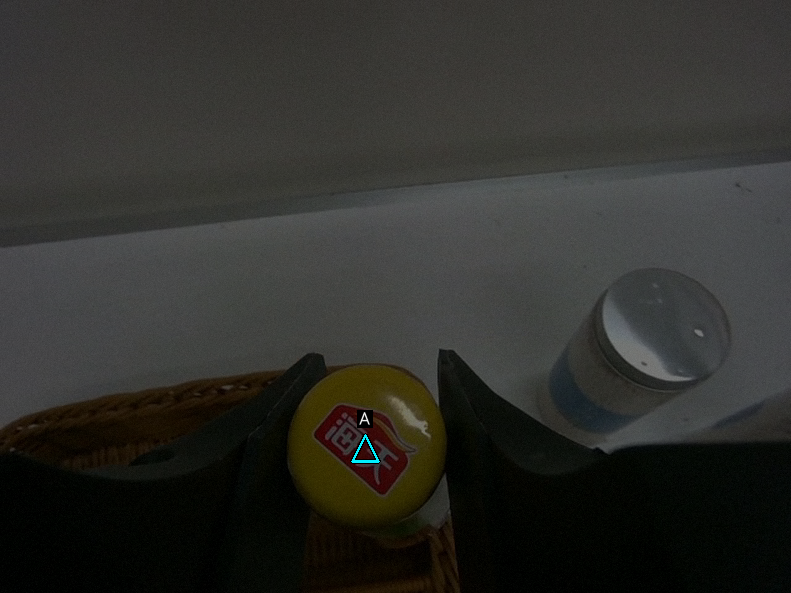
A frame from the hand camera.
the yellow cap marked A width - 3 centimetres
